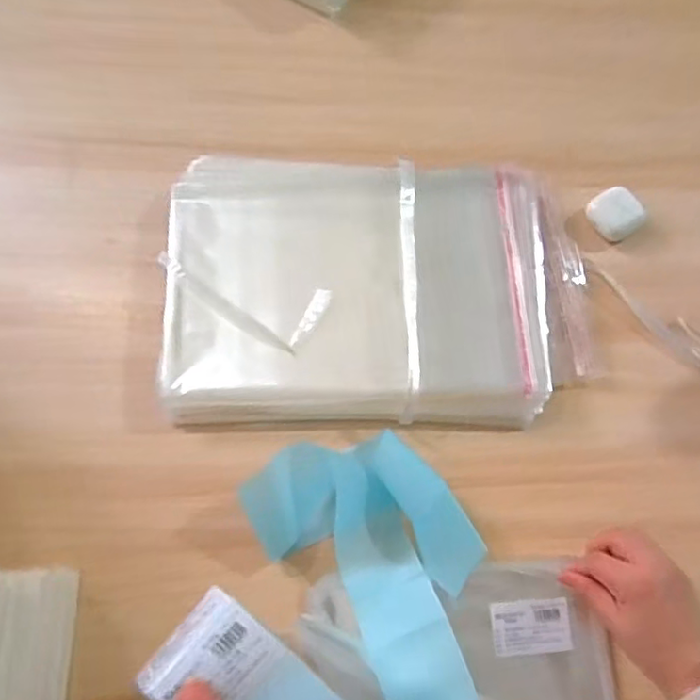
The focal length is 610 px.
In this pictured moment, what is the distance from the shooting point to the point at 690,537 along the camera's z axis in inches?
18.18

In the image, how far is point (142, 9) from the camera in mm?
738

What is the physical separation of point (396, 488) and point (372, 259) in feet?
0.676

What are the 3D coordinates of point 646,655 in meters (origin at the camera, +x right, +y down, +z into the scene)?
(0.202, 0.208, 0.371)

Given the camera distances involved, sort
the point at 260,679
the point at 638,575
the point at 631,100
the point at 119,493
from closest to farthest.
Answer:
the point at 260,679, the point at 638,575, the point at 119,493, the point at 631,100

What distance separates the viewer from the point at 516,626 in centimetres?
44.2

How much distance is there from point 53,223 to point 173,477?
279 mm

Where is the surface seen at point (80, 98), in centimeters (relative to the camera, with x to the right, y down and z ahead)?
(-26.2, -24.5, 69.9)

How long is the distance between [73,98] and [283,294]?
0.323m

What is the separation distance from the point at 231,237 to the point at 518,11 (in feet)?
1.421

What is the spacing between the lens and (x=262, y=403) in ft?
1.750

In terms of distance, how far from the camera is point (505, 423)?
516mm

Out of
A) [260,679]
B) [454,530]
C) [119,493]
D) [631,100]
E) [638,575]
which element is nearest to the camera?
[260,679]

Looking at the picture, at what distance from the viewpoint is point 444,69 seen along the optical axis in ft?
2.326

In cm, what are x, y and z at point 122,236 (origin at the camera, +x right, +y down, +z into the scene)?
(-20.8, -10.0, 63.1)

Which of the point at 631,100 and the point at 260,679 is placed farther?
the point at 631,100

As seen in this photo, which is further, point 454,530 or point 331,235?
point 331,235

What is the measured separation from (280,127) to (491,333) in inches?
13.22

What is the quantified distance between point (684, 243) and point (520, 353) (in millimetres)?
217

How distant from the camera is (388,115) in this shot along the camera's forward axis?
702 mm

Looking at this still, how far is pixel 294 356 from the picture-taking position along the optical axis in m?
0.542

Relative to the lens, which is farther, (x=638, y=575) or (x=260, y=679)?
(x=638, y=575)

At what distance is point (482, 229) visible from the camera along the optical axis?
0.572 m
